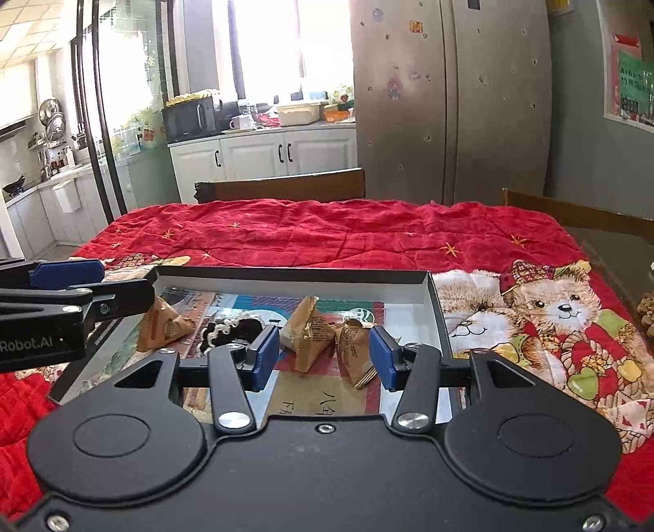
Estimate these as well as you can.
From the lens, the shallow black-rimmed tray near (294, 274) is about 31.4 cm away.
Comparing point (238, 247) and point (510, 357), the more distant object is point (238, 247).
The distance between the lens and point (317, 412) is 20.3 cm.
